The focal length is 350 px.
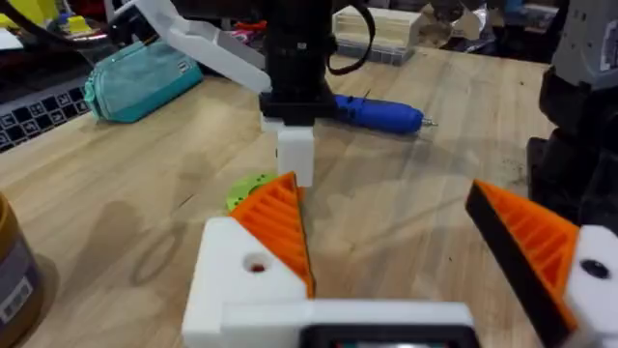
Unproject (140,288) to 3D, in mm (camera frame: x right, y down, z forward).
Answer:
(-156, 104, 331)

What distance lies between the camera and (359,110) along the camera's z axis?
55.1 cm

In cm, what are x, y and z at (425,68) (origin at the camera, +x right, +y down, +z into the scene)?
(26.9, -24.7, 79.7)

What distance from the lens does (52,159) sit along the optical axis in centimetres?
49.8

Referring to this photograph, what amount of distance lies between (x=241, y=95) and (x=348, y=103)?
22.2cm

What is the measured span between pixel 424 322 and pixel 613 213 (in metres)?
0.391

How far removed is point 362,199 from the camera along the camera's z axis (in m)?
0.434

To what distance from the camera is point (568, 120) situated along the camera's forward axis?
14.49 inches

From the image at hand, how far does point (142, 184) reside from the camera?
456 millimetres

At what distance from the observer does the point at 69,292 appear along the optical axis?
1.071ft

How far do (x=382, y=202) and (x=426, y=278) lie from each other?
11.3cm

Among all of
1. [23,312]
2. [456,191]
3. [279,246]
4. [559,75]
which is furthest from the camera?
[456,191]

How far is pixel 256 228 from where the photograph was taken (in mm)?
152

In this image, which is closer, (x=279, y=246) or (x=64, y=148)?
(x=279, y=246)

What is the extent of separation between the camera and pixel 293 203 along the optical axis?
0.173 meters

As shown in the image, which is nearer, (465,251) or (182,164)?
(465,251)

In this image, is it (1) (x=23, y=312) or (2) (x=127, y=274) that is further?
(2) (x=127, y=274)

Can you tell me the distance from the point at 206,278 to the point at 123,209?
1.118 ft

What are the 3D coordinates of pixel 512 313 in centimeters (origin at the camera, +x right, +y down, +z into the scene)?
(18.2, 12.0, 31.1)

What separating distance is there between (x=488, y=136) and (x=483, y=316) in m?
0.334

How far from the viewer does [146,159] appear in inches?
19.64

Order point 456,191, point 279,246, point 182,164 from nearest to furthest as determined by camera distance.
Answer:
point 279,246 < point 456,191 < point 182,164

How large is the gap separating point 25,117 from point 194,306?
59.26 inches
